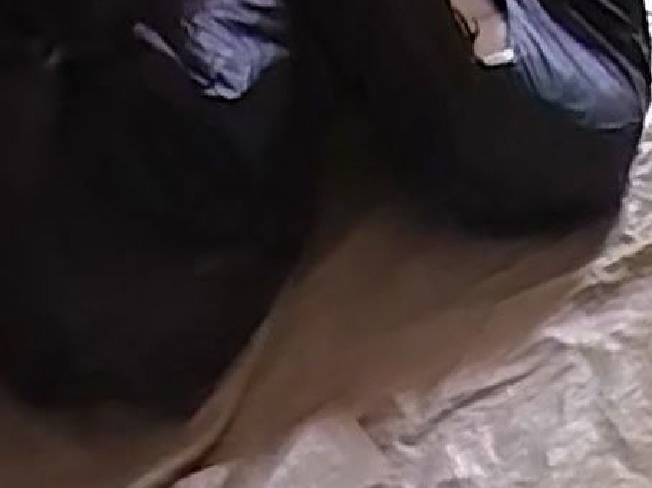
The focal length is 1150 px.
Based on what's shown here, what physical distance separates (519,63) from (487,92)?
0.132ft

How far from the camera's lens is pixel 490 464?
3.185 feet

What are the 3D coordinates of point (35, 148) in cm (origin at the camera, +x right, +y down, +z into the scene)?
(-24.4, -8.1, 101.0)

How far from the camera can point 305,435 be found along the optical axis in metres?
0.993

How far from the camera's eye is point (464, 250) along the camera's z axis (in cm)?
113.2

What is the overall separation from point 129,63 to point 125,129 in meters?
0.054

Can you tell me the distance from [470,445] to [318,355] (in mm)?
190

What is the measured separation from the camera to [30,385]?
3.634 ft

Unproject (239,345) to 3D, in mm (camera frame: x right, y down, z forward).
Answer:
(-82, 97, 1127)

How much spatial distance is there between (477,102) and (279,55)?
0.192 meters

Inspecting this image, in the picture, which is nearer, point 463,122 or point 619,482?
point 619,482

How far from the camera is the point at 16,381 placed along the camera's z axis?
1.104 m

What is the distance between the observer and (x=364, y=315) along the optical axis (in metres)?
1.122

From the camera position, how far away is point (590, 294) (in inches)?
43.08

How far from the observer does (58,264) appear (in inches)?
41.70

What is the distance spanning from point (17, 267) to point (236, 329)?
20.4 centimetres

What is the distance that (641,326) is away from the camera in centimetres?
106.9

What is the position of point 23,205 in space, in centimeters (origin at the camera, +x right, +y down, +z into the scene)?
(-26.0, -3.3, 103.8)

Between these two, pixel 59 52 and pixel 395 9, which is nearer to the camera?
pixel 59 52

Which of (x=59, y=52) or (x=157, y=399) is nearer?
(x=59, y=52)

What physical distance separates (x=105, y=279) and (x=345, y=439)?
0.265 m
